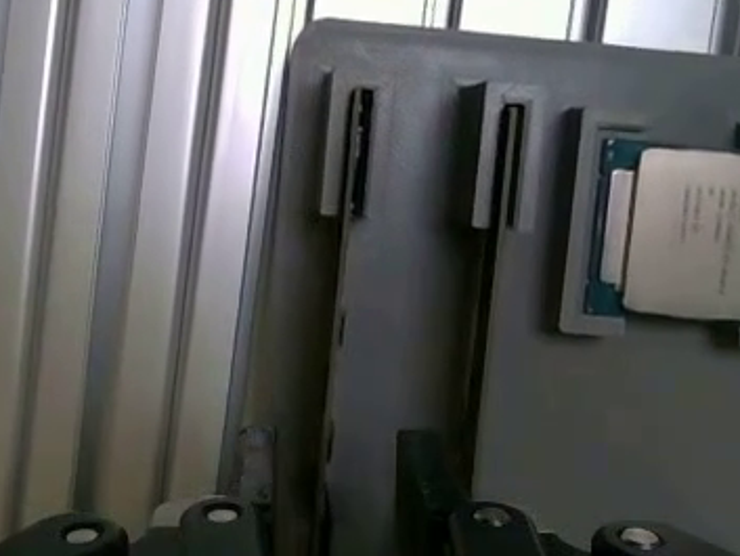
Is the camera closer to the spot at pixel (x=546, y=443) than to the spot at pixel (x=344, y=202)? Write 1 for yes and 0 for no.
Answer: 0
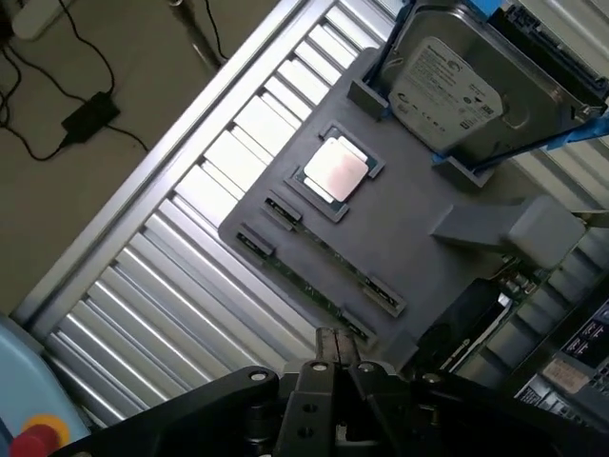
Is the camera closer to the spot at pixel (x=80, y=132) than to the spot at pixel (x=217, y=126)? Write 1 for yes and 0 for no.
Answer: 0
